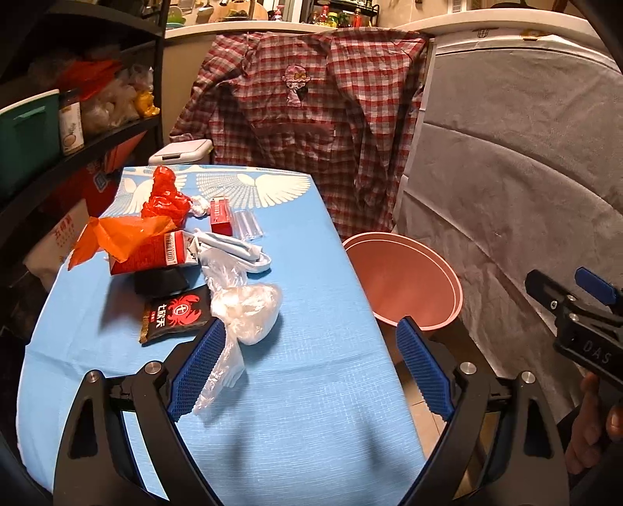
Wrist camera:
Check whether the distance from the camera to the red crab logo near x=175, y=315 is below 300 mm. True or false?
true
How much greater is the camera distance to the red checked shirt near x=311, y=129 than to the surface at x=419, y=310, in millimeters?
205 mm
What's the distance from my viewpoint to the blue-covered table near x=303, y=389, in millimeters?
184 mm
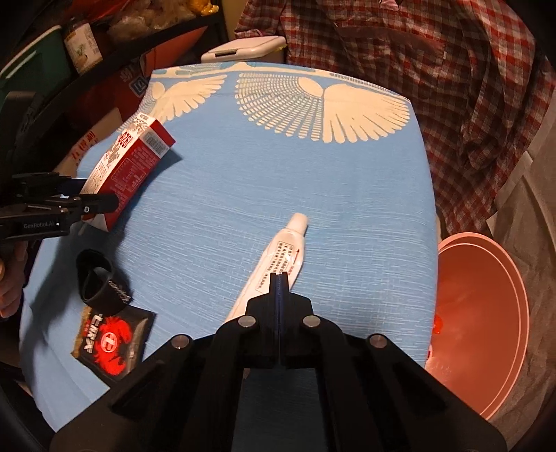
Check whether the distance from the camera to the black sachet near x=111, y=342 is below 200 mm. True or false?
true
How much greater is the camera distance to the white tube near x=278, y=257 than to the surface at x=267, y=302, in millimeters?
44 mm
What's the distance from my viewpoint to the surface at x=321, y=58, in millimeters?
506 mm
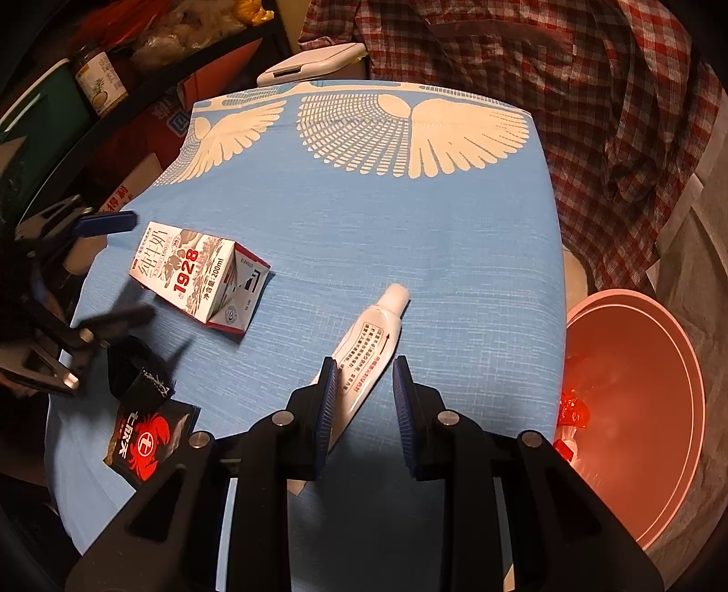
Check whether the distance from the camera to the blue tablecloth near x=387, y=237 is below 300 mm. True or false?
true
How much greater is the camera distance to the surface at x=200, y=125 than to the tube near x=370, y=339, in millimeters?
187 mm
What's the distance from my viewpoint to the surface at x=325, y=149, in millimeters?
246 mm
